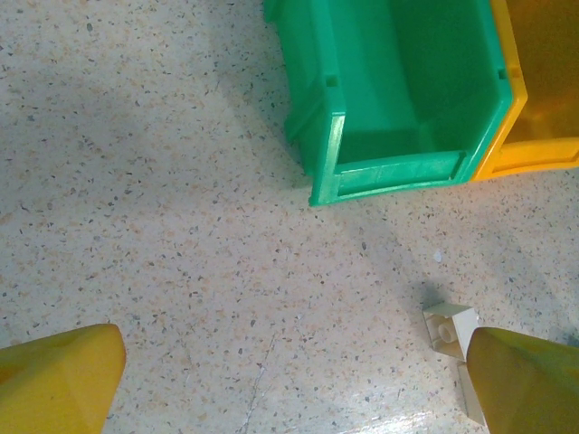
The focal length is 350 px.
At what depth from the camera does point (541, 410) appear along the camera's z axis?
0.219 feet

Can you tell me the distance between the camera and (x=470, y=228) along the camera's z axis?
284 millimetres

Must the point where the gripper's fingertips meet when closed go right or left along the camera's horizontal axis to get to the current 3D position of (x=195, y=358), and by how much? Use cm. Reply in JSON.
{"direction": "left", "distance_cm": 5.8}

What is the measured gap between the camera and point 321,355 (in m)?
0.235

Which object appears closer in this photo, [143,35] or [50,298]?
[50,298]

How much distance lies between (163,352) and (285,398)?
0.083 m

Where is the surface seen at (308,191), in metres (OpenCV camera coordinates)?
(0.014, -0.018, 0.249)

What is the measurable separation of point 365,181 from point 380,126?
0.227 feet

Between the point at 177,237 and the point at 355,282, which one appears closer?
the point at 177,237

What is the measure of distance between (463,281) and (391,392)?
0.334ft

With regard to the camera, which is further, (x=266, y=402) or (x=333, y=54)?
(x=266, y=402)

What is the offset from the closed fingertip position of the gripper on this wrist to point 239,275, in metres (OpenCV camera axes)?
(-0.034, 0.004, 0.135)

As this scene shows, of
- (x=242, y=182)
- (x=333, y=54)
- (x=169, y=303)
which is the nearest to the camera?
(x=333, y=54)

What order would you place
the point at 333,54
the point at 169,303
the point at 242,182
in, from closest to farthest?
the point at 333,54 < the point at 169,303 < the point at 242,182

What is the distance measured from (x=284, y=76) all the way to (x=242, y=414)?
0.754 feet

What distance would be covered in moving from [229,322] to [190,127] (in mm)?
129

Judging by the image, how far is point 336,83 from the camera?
0.583 ft

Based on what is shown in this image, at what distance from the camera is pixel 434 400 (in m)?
0.254

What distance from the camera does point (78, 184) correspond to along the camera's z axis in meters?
0.209

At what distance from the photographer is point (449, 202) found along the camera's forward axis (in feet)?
0.922

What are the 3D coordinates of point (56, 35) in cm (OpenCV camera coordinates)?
(-14.5, -11.3, 21.7)

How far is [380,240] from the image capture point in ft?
0.852

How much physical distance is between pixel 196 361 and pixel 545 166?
0.294 meters

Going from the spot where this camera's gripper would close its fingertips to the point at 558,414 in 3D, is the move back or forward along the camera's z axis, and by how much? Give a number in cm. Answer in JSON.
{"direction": "back", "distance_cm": 3.0}

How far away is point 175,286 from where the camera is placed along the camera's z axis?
8.52 inches

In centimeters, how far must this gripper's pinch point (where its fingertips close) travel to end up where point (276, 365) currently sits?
14.7

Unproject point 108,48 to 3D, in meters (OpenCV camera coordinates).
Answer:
(-0.117, -0.108, 0.224)
